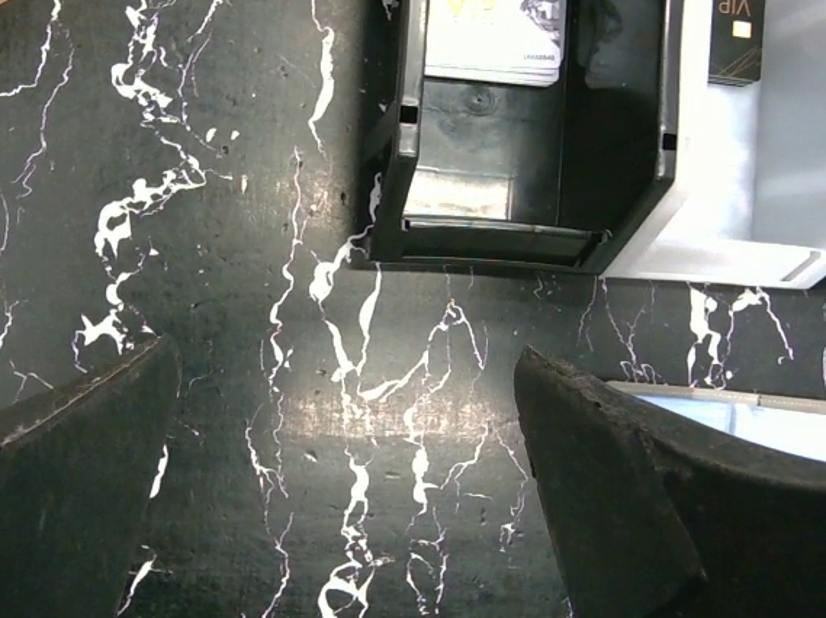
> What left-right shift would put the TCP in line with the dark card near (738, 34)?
216 millimetres to the right.
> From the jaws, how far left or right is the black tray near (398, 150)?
19 millimetres to the right.
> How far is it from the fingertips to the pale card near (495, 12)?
226 millimetres.
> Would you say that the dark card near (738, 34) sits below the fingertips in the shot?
No.
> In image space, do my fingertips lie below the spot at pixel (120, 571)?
No.
